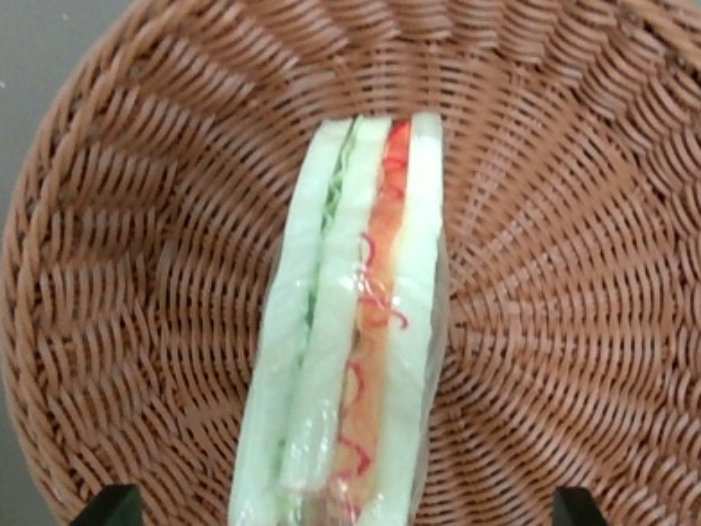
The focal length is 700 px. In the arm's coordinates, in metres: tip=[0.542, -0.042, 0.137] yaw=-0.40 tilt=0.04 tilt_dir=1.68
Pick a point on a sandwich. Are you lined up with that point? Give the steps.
Sandwich: pixel (346, 345)
Where the gripper would land: (357, 475)
Offset right in the image ≈ -0.004 m
Offset up in the image ≈ 0.029 m
Image right, in the arm's axes = (cos(yaw), sin(yaw)) = (cos(-0.40), sin(-0.40)) = (0.921, -0.389)
Image up, in the arm's axes = (-sin(yaw), cos(yaw)) = (0.389, 0.921)
Move = offset right × image right + offset up × image up = -0.004 × (0.921, -0.389) + 0.029 × (0.389, 0.921) = (0.008, 0.028) m
New position = tip + move = (0.542, -0.042) + (0.008, 0.028) = (0.550, -0.014) m
Length of the move = √(0.008² + 0.028²) = 0.029 m
Lined up (within 0.02 m)? 0.029 ≥ 0.02, so no
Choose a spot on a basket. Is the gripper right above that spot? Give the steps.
Basket: pixel (615, 192)
Where the gripper would land: (357, 475)
Offset right in the image ≈ 0.094 m
Offset up in the image ≈ 0.067 m
Image right, in the arm's axes = (cos(yaw), sin(yaw)) = (cos(-0.40), sin(-0.40)) = (0.921, -0.389)
Image up, in the arm's axes = (-sin(yaw), cos(yaw)) = (0.389, 0.921)
Move = offset right × image right + offset up × image up = 0.094 × (0.921, -0.389) + 0.067 × (0.389, 0.921) = (0.113, 0.025) m
New position = tip + move = (0.542, -0.042) + (0.113, 0.025) = (0.655, -0.017) m
Length of the move = √(0.113² + 0.025²) = 0.116 m
Lined up (within 0.02 m)? 0.116 ≥ 0.02, so no
